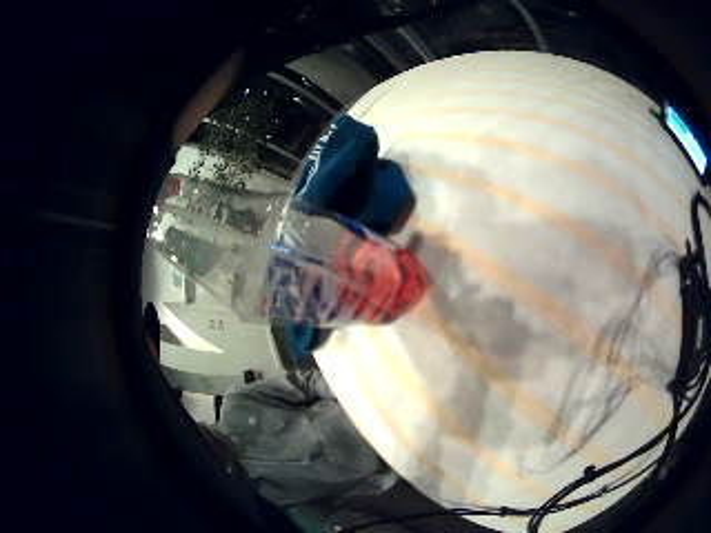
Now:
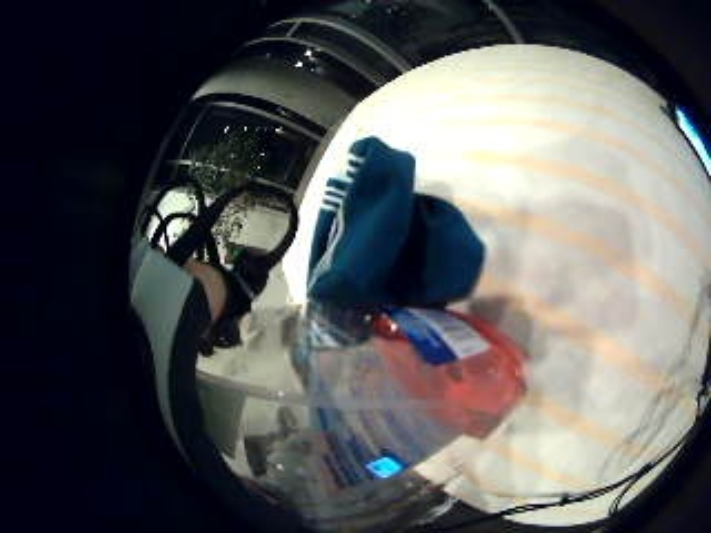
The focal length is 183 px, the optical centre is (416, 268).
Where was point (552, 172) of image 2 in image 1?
[499, 146]
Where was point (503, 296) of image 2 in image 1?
[437, 235]
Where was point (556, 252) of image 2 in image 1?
[486, 202]
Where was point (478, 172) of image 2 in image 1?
[443, 146]
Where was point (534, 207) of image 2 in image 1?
[476, 170]
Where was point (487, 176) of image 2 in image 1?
[448, 149]
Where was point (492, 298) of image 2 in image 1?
[429, 237]
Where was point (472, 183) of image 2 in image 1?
[436, 154]
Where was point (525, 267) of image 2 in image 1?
[458, 213]
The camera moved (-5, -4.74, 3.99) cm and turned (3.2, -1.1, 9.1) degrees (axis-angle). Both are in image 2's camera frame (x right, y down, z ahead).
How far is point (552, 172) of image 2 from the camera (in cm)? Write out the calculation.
Same point in image 1: (499, 146)
Lens distortion: too large to triangulate
Estimated depth ≈ 11.5 cm
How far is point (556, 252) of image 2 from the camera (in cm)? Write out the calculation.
Same point in image 1: (486, 202)
Lens distortion: too large to triangulate
Estimated depth ≈ 11.1 cm
